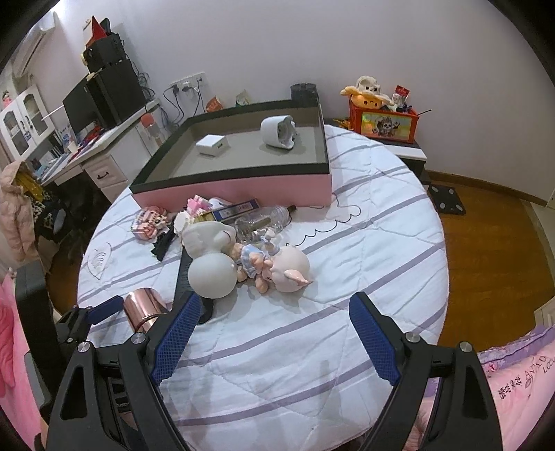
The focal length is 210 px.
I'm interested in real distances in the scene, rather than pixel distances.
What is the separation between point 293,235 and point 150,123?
1.142m

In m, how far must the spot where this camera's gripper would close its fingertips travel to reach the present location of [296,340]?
0.065

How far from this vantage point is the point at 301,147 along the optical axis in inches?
13.05

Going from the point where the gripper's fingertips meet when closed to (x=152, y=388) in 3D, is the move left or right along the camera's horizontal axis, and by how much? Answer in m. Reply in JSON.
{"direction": "left", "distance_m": 0.040}

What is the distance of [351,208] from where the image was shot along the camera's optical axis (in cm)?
24.2

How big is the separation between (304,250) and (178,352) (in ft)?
0.536

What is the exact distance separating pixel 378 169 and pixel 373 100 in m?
0.715

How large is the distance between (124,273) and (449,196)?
1.676 m

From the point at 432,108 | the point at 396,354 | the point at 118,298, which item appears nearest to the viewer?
the point at 396,354

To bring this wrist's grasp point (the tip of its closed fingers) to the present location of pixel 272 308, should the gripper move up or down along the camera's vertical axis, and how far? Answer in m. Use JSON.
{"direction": "down", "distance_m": 0.027}

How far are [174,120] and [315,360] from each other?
150.3cm

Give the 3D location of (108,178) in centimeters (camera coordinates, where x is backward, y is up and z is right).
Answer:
(-89.9, 33.2, -92.4)

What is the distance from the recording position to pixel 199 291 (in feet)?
0.591

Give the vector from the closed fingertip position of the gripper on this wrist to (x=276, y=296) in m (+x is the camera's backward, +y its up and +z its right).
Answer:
(-0.065, -0.018, 0.002)

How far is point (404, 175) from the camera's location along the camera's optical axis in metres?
0.261

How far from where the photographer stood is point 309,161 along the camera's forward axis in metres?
0.302

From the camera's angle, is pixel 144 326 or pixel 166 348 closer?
pixel 166 348

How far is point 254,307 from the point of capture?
0.192 meters

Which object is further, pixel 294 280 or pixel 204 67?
pixel 204 67

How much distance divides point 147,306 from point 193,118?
40.0 centimetres

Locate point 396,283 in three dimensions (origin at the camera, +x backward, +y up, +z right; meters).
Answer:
(-0.178, -0.044, 0.118)

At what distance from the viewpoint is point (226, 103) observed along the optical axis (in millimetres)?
1062

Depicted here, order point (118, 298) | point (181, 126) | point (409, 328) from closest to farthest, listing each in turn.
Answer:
point (409, 328) < point (118, 298) < point (181, 126)

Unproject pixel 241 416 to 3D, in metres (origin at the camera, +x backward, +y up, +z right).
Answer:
(-0.130, -0.147, -0.026)

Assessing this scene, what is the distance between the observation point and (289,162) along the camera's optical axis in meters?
0.310

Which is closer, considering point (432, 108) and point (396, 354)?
point (396, 354)

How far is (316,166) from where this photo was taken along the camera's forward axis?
21.0cm
